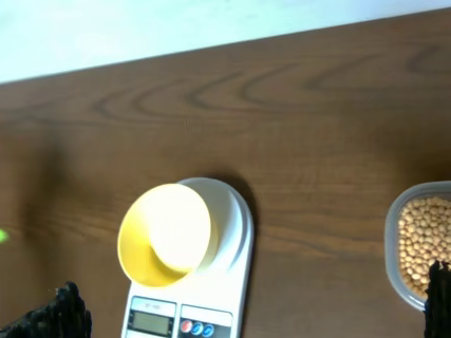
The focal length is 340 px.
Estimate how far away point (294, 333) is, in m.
0.374
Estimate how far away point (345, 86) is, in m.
0.471
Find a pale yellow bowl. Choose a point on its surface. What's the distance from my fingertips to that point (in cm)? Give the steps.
Where the fingertips would meet: at (246, 314), depth ≈ 9.5 cm
Pale yellow bowl: at (167, 244), depth ≈ 42.3 cm
Ahead = object depth − fingertip depth = 42.3 − 9.5 = 32.8 cm
Right of the fingertips ≈ -9.8 cm
Down from the fingertips ≈ 3.4 cm
Distance = √(ahead² + right² + down²) = √(32.8² + (-9.8)² + 3.4²) = 34.4 cm
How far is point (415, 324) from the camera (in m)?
0.339
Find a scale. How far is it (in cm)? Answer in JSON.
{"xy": [183, 317], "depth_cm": 40.4}
